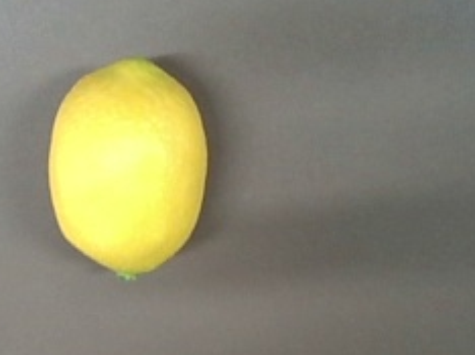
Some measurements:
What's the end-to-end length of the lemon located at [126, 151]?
I'd guess 3.4 in.
